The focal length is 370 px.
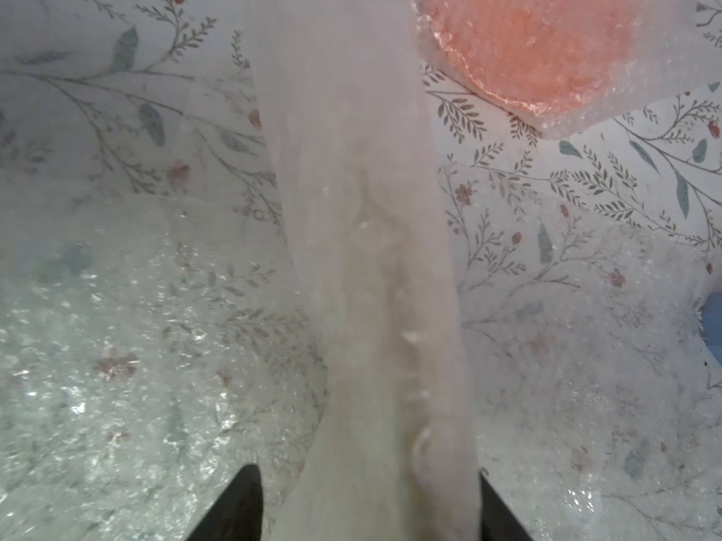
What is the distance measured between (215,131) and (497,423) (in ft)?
0.764

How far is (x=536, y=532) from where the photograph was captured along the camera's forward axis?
0.220m

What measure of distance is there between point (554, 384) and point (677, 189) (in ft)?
0.695

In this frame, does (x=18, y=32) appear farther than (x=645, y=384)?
No

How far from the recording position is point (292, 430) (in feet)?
0.622

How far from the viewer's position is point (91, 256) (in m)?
0.178

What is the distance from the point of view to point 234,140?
21.0cm

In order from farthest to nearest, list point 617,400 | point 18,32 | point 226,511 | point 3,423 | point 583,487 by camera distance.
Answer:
1. point 617,400
2. point 583,487
3. point 18,32
4. point 3,423
5. point 226,511

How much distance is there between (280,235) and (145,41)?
4.87 inches

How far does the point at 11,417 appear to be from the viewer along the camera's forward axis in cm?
15.7

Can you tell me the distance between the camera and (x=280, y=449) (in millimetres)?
186

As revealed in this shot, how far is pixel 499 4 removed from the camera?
0.835 feet

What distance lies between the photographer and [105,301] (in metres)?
0.175

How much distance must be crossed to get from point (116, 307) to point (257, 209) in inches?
3.28

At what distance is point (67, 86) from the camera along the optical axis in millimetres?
189

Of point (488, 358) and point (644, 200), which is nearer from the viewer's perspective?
point (488, 358)

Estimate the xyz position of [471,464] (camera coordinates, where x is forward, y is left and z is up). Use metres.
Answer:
(0.078, -0.024, -0.039)

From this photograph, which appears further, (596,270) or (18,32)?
(596,270)

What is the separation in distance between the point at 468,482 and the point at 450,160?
8.34 inches

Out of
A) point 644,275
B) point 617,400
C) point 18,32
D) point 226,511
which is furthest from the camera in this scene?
point 644,275

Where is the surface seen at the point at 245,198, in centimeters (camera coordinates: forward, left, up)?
(20.5, 6.5, 3.8)

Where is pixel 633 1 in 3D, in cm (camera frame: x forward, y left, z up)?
(26.3, -19.1, 17.6)

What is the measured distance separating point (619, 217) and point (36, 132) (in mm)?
380
